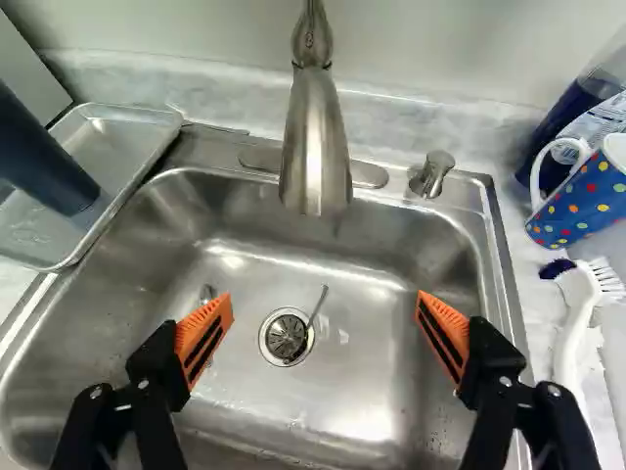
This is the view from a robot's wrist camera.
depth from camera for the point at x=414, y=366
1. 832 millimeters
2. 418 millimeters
2
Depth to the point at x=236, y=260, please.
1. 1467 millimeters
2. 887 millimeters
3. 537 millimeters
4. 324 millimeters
3
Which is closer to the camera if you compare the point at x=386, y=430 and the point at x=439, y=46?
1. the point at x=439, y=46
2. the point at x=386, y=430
1
